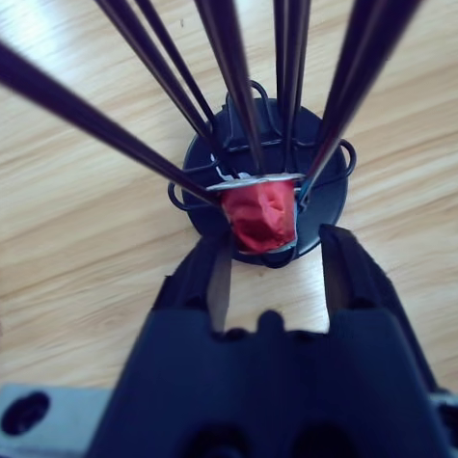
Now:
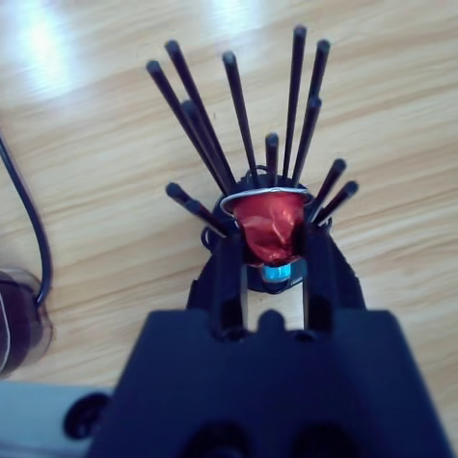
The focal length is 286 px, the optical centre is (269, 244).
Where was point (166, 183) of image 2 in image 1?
[121, 122]
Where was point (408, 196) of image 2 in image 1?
out of view
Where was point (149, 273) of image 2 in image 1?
[109, 245]
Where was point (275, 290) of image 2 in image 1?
[277, 263]
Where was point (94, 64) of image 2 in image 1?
out of view
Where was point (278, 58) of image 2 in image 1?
out of view
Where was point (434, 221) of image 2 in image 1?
out of view
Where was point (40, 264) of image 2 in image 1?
out of view
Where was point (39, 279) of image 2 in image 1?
out of view
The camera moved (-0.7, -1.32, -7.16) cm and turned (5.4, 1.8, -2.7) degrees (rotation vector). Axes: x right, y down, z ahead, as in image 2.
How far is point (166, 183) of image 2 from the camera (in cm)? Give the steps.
In image 1: (121, 122)
Lens distortion: small
Corrected for the turn = (121, 122) rotated by (-5.4, -1.8, 2.7) degrees = (120, 144)
Parallax in x = 120 − 166 = -46 px
Pixels from centre = 120 − 269 = -149 px
Depth = (focal length × move right − pixels from centre × move ahead) ÷ parallax = (286 × (-0.7) − (-149) × (-7.16)) ÷ (-46) = (-200.2 − 1066.84) ÷ (-46) = -1267.04 ÷ (-46) = 27.5 cm
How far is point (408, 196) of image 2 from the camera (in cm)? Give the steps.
In image 1: out of view, so can't triangulate
Depth ≈ 27.4 cm
